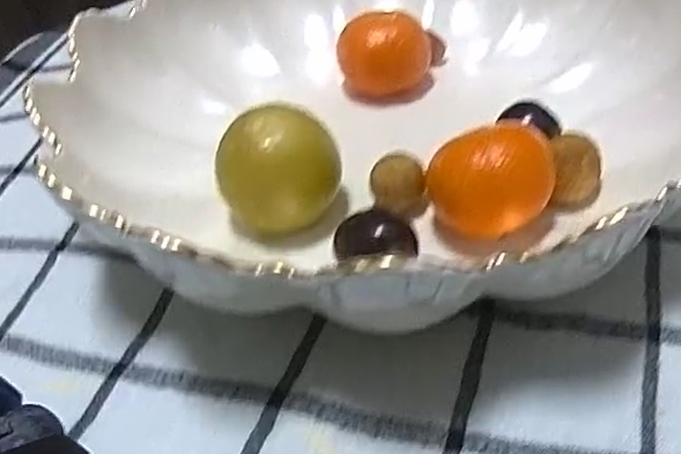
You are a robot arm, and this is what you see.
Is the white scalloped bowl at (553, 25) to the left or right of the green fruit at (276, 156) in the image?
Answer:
right
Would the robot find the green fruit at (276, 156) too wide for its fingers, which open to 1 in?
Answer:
yes
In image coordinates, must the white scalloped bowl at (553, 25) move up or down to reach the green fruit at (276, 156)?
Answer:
down
